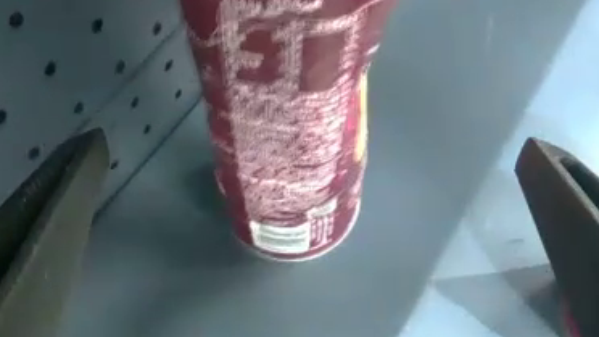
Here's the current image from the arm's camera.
Operator: From the camera, how far is the point at (x=454, y=123)?
Robot: 29.4 cm.
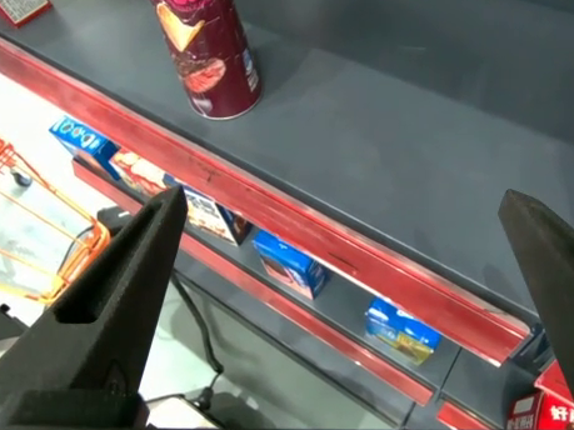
Operator: From the camera, how far is the point at (x=114, y=273)?
Robot: 9.4 cm.
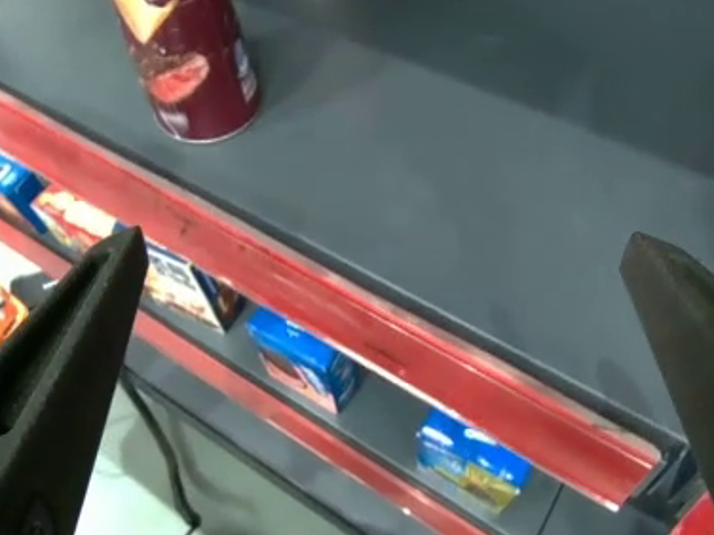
Operator: From the camera, how far is the point at (x=46, y=95)?
Robot: 39.4 cm.
